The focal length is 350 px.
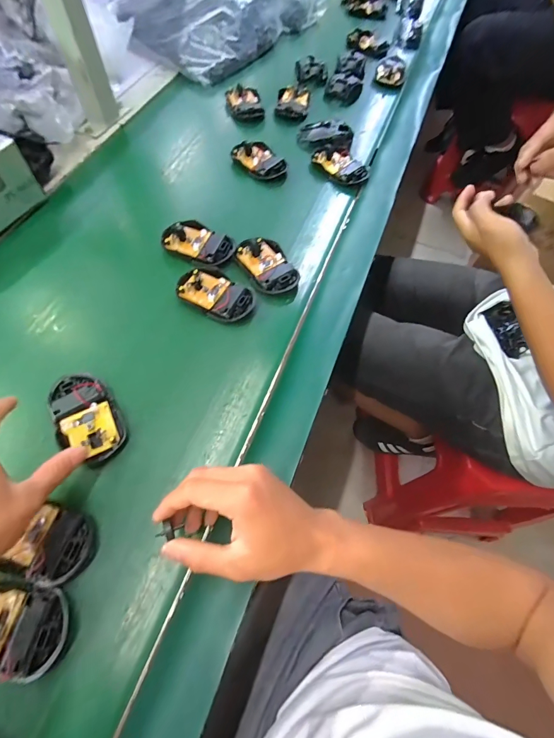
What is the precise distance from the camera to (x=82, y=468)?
0.33 metres

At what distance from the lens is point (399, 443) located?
34.09 inches

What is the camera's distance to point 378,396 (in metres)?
0.61

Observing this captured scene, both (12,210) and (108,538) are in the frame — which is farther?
(12,210)

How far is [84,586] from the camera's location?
289mm

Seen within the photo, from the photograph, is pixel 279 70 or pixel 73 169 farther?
pixel 279 70

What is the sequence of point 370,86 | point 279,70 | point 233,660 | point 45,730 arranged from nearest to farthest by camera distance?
point 45,730 < point 233,660 < point 370,86 < point 279,70

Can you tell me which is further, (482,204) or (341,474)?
(341,474)

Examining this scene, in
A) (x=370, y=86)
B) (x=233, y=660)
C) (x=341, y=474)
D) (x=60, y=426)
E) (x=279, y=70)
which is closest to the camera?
(x=60, y=426)

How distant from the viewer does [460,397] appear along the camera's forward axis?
21.52 inches

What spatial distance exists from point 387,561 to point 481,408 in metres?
0.34

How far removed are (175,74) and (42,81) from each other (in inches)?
9.27

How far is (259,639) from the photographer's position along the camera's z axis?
442 millimetres

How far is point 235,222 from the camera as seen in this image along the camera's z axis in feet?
1.89

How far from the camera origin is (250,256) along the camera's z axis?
1.483 feet

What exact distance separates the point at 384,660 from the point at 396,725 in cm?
9.9

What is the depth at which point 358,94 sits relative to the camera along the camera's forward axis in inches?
26.12

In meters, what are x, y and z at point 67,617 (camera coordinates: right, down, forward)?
(-0.162, 0.193, 0.275)

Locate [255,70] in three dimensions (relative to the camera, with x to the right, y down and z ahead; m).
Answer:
(-0.045, -0.628, 0.746)

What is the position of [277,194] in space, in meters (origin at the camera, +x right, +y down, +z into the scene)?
(0.001, -0.280, 0.568)

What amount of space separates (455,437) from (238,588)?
0.45 metres

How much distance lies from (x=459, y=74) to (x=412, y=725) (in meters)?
1.94

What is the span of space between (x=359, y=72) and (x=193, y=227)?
49.9 centimetres
